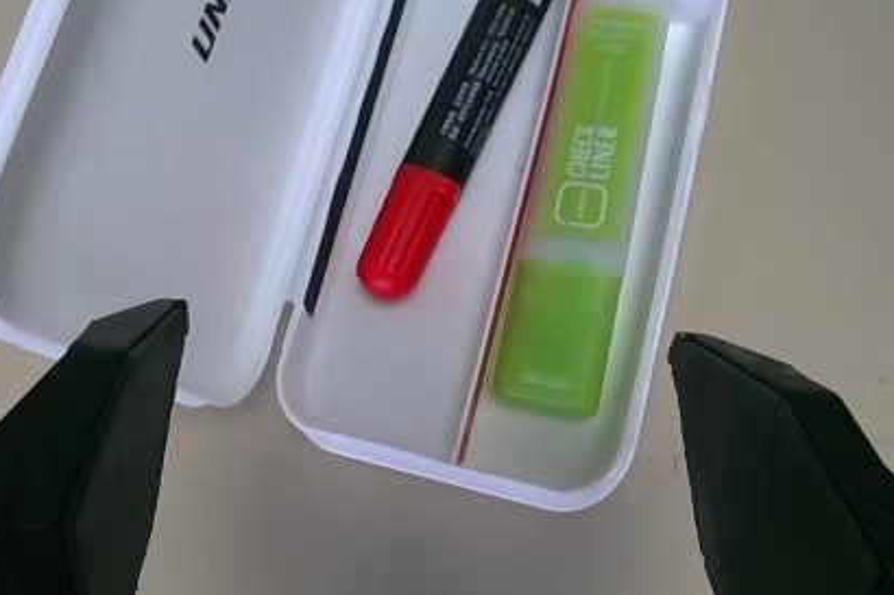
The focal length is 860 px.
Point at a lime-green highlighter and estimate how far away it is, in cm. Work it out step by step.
Position in the image: (570, 273)
Edge pixels: (530, 198), (633, 217)
Span in pixels = sqrt((633 - 530)**2 + (217 - 198)**2) = 105 px
True span ~ 2.5 cm
Depth = focal length * true span / span in pixels = 860 * 2.5 / 105 = 20.5 cm
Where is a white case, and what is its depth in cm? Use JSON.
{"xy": [138, 171], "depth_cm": 18.1}
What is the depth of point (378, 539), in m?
0.209
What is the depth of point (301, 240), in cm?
22.4
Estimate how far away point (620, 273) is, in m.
0.207
